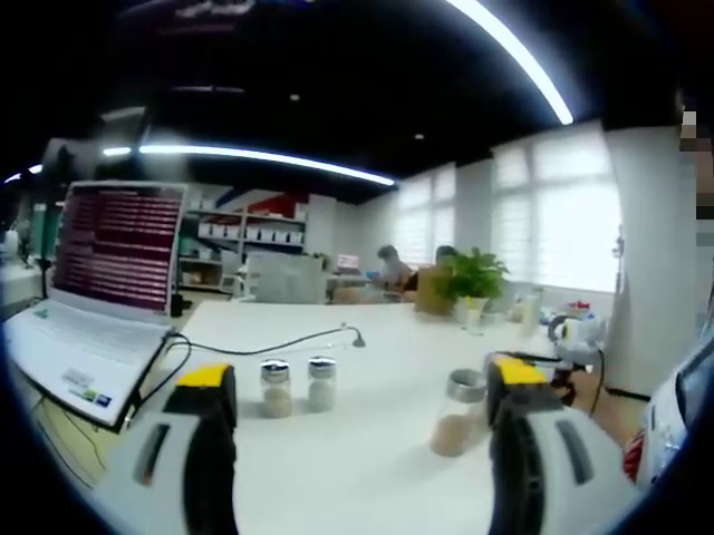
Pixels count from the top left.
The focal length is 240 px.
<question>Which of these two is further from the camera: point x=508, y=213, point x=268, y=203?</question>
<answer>point x=268, y=203</answer>
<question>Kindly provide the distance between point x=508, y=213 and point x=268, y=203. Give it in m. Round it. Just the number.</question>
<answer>4.8</answer>
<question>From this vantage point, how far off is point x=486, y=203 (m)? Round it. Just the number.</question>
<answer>2.7</answer>
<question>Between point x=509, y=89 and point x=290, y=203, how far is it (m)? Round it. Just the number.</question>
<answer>4.9</answer>
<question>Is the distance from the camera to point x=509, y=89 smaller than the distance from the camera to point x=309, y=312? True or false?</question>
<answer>False</answer>
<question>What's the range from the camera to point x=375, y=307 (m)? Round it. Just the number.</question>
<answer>1.3</answer>
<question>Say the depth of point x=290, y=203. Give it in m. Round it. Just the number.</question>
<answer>5.2</answer>
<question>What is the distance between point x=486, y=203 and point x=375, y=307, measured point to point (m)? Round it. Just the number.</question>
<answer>2.3</answer>
